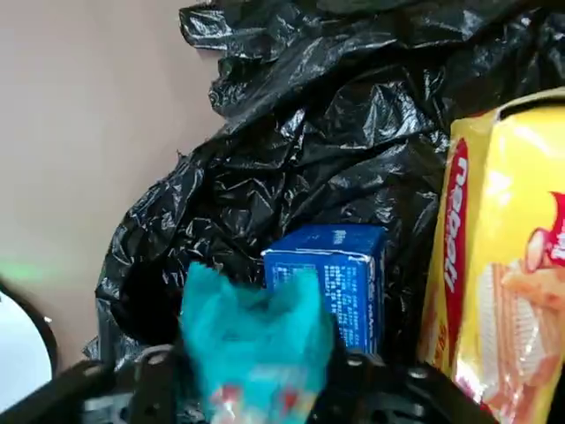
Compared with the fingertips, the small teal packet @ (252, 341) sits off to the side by 2 mm left.
